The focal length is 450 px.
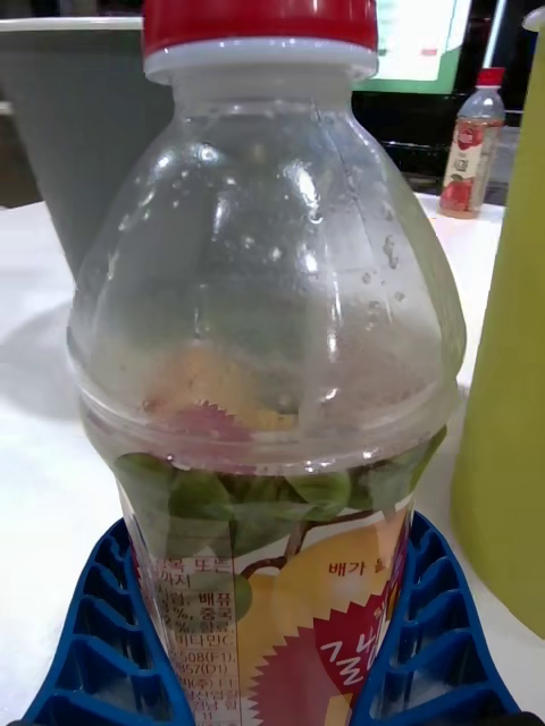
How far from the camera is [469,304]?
1.567 ft

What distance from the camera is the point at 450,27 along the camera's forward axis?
374.6cm

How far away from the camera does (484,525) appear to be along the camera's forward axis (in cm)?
21.1

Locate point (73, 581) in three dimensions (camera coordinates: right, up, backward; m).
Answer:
(-0.096, -0.106, -0.218)

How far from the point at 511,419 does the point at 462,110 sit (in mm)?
707

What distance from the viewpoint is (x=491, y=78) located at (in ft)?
2.157

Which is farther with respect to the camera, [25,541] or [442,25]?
[442,25]

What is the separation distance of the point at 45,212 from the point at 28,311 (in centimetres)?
40.1

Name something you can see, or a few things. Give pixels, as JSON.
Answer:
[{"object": "bottle", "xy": [267, 374]}]

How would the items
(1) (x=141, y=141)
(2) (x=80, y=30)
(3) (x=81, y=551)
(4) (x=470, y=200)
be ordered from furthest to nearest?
(4) (x=470, y=200) > (3) (x=81, y=551) > (1) (x=141, y=141) > (2) (x=80, y=30)

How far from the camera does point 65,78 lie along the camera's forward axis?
173 mm

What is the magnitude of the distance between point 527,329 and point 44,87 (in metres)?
0.210

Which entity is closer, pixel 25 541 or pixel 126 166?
pixel 126 166

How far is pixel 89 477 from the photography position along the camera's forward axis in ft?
0.901

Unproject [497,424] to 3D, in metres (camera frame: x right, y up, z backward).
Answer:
(0.096, -0.025, -0.186)

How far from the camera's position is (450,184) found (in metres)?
0.762

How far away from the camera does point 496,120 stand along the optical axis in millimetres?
675

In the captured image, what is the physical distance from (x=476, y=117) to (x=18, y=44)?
2.312ft
